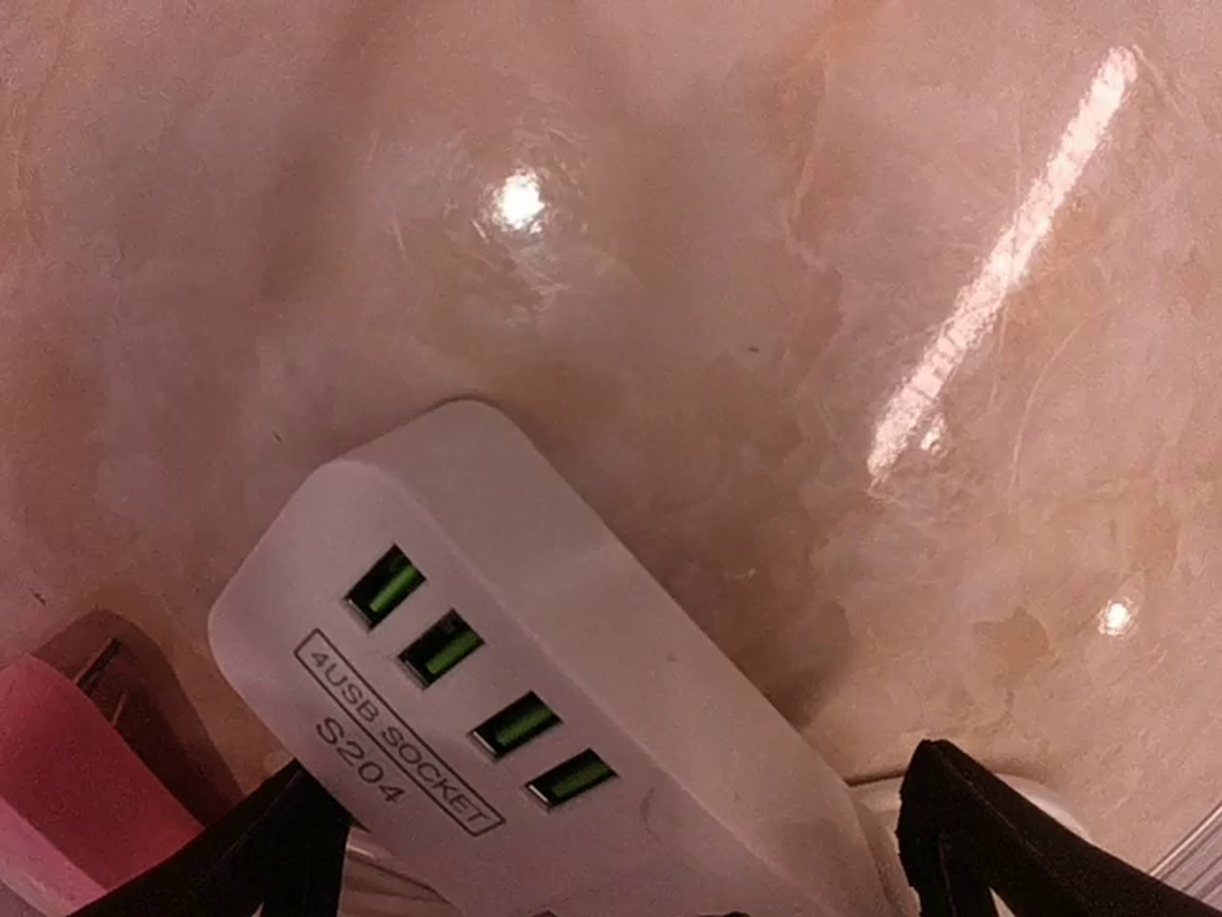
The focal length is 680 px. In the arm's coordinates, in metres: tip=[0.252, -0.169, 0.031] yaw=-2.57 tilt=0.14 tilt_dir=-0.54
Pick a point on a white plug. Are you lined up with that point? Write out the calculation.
White plug: pixel (440, 629)
Where the gripper would land: (621, 793)
Error right in the image ≈ -0.019 m
Error up in the image ≈ 0.039 m
Image right, in the arm's axes = (cos(yaw), sin(yaw)) = (cos(-2.57), sin(-2.57)) = (-0.841, -0.541)
Image up, in the arm's axes = (-sin(yaw), cos(yaw)) = (0.541, -0.841)
Move = error right × image right + error up × image up = -0.019 × (-0.841, -0.541) + 0.039 × (0.541, -0.841) = (0.037, -0.023) m
New position = tip + move = (0.252, -0.169) + (0.037, -0.023) = (0.289, -0.192) m
Distance to move = √(0.037² + (-0.023)²) = 0.044 m
Lined up (within 0.02 m)? 0.044 ≥ 0.02, so no
